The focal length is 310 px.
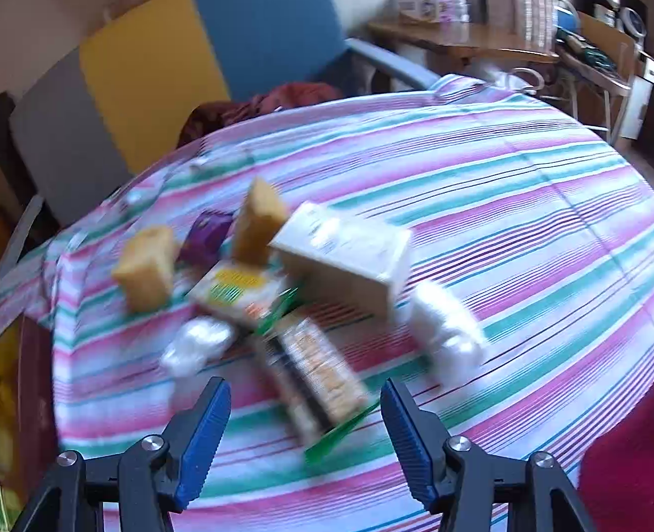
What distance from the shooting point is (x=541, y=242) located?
252 millimetres

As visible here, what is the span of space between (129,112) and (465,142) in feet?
2.821

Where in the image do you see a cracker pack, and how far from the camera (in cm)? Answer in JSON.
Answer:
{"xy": [317, 376], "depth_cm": 18.6}

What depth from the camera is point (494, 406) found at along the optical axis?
0.174 m

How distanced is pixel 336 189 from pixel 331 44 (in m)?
0.688

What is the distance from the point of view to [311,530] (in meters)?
0.140

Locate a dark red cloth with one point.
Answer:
[653,451]

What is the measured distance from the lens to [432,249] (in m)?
0.264

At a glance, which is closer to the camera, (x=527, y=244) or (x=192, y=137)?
(x=527, y=244)

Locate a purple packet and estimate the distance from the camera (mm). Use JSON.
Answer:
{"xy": [207, 235], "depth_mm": 276}

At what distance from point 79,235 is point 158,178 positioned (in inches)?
6.77

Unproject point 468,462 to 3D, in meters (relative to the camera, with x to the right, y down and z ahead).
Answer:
(0.038, 0.049, 0.061)

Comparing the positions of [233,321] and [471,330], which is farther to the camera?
[233,321]

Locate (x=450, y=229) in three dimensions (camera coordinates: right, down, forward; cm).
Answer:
(11.8, -3.6, 27.5)

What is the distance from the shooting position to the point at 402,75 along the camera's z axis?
0.569m

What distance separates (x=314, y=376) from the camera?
186 millimetres

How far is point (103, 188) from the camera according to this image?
0.789 meters

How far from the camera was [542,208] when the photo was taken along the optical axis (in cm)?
27.5

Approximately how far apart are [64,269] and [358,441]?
0.439 m

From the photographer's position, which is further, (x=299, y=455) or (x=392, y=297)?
(x=392, y=297)

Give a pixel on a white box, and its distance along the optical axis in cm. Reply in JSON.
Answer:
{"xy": [347, 260], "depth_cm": 20.9}
